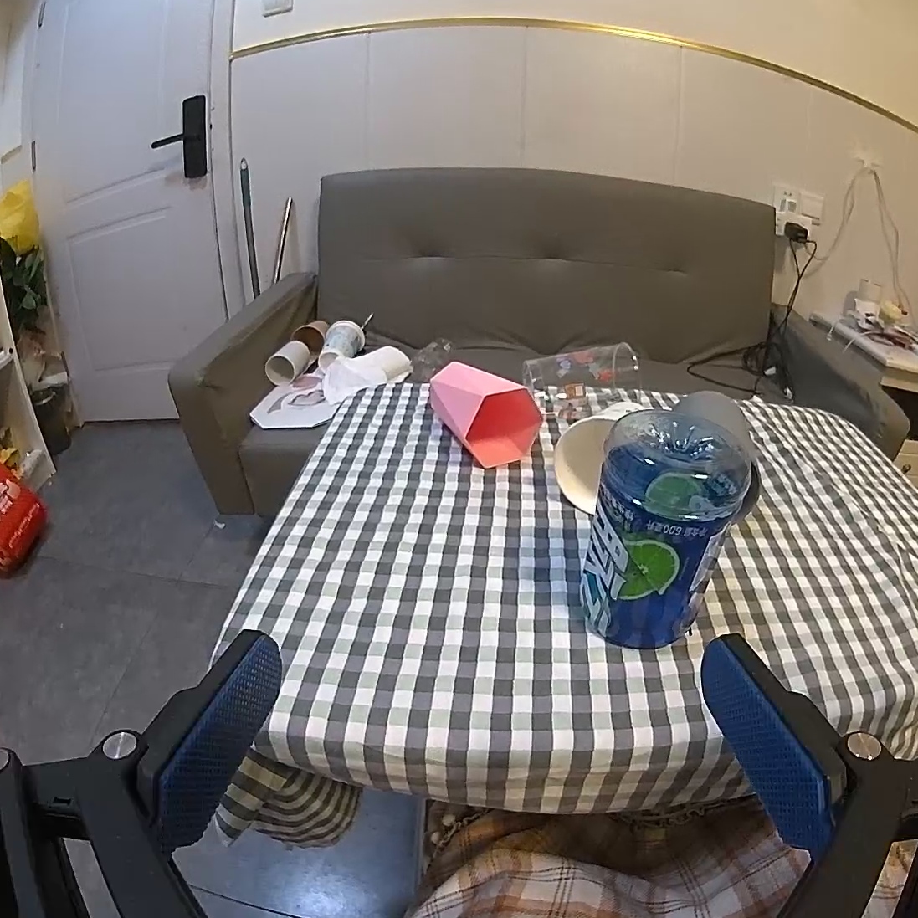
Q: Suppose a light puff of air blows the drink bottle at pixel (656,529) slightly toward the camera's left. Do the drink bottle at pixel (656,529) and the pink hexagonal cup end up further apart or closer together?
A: closer together
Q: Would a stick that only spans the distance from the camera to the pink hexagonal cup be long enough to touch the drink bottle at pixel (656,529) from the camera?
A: yes
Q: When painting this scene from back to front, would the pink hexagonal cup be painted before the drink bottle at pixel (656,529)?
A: yes
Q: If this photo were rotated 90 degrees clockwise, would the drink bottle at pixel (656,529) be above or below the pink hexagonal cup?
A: below
